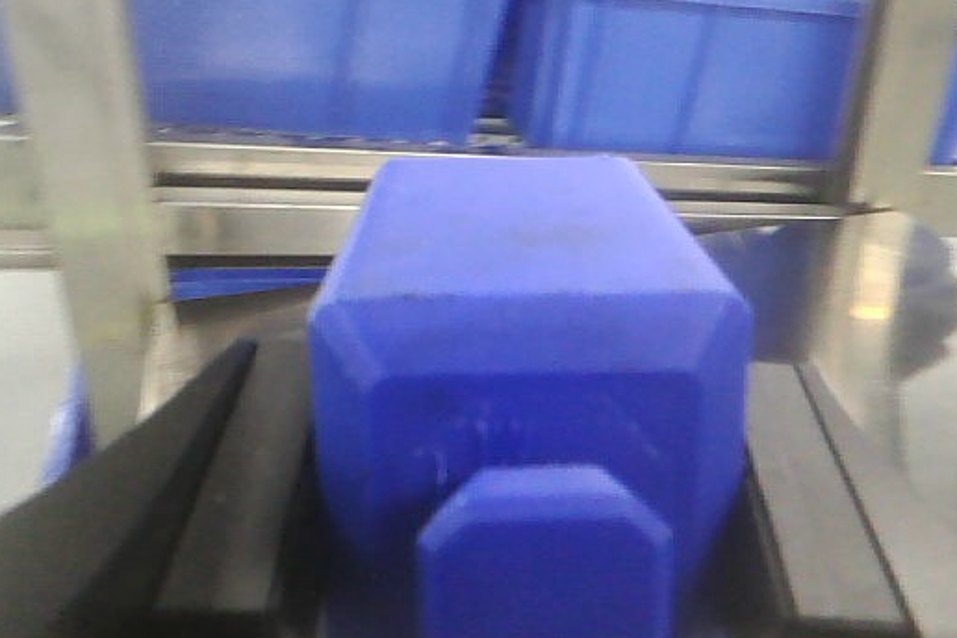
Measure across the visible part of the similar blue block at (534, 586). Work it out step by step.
Real span ~ 2.2 cm
Edge pixels: (420, 586), (672, 586)
Span in the image = 672 - 420 = 252 px
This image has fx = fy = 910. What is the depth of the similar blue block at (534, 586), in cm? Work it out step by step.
Distance from the camera = focal length * real span / span in the image = 910 * 2.2 / 252 = 7.9 cm
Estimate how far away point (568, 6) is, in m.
0.711
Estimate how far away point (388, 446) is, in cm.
8.3
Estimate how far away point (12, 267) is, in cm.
62.8
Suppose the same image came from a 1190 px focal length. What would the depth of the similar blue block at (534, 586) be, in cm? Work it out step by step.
Distance from the camera = focal length * real span / span in the image = 1190 * 2.2 / 252 = 10.4 cm
